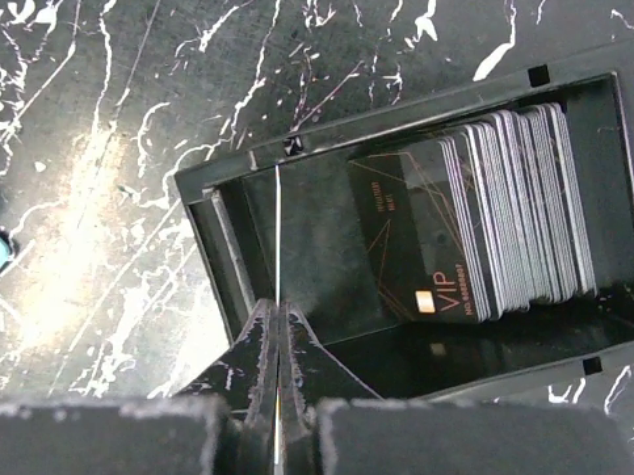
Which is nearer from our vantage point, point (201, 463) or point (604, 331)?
point (201, 463)

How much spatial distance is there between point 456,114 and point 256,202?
0.117 metres

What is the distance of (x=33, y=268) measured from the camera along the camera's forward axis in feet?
0.874

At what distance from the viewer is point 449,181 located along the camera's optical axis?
22.7cm

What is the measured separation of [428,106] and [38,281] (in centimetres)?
21.9

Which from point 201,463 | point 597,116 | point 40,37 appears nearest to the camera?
point 201,463

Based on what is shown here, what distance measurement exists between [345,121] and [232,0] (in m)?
0.112

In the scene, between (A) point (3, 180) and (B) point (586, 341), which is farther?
(A) point (3, 180)

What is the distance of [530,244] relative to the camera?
229mm

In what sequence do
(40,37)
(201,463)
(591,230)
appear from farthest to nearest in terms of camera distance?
(40,37) > (591,230) > (201,463)

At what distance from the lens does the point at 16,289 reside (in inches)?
10.54

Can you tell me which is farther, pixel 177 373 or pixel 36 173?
pixel 177 373

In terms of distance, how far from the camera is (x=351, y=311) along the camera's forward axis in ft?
0.901

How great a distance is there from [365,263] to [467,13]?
132mm

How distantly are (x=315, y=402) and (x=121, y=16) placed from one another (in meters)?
0.237

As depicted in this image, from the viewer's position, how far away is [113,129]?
25.6cm

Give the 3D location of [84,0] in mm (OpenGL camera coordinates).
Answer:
(-114, 116, -246)

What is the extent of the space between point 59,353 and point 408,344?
0.189 m

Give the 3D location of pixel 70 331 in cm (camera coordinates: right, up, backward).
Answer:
(-13.6, -5.2, -27.3)

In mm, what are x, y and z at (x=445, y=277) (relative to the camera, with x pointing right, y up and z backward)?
(59, -19, -242)

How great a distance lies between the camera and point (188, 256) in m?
0.269

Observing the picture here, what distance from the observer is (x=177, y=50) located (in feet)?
0.826

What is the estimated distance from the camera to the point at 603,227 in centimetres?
21.7
